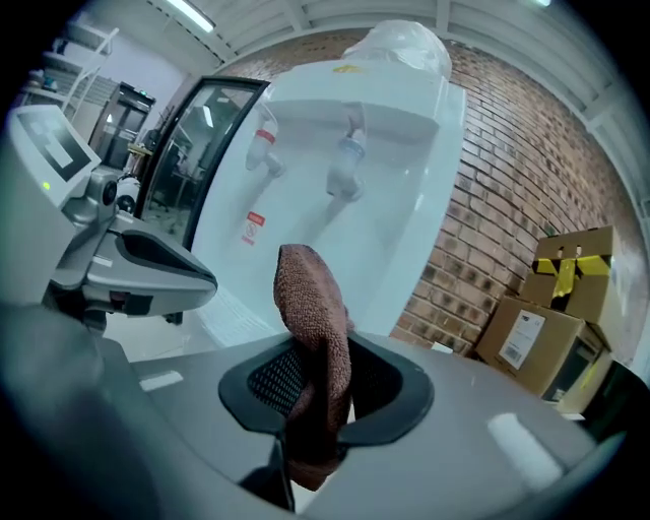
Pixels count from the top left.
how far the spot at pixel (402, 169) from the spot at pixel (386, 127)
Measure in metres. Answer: The actual distance between the spot at pixel (402, 169) and the spot at pixel (386, 127) is close to 0.053 m.
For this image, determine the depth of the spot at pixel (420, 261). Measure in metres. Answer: The distance between the lens and the spot at pixel (420, 261) is 0.112 m.
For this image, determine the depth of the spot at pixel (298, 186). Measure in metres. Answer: The distance from the camera to the spot at pixel (298, 186) is 0.179 m.
